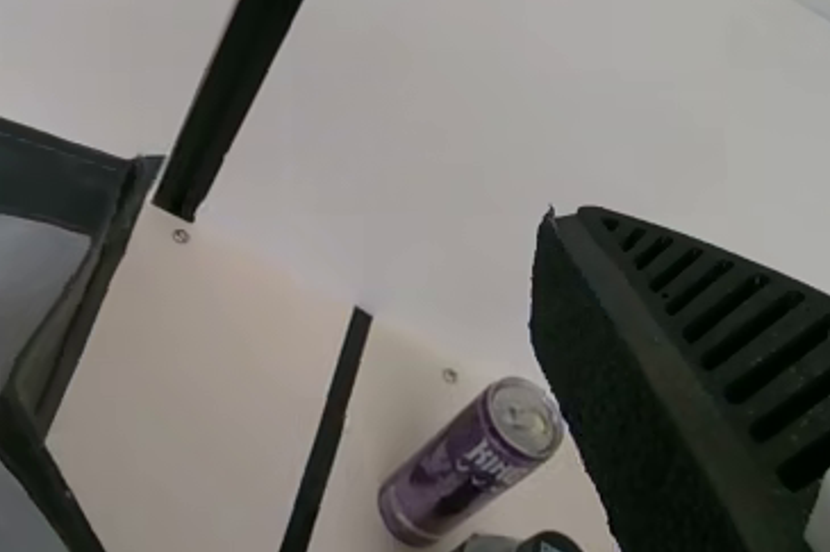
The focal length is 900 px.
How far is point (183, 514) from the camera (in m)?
0.592
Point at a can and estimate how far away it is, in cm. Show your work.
Pixel: (505, 430)
Endpoints: (441, 432), (497, 494)
Span in the image = √((497 − 441)² + (494 − 432)²) = 84 px
Actual span ≈ 5.2 cm
Depth = focal length × actual span / span in the image = 900 × 5.2 / 84 = 55.7 cm
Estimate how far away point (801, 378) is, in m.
0.078
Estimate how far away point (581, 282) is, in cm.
9.9
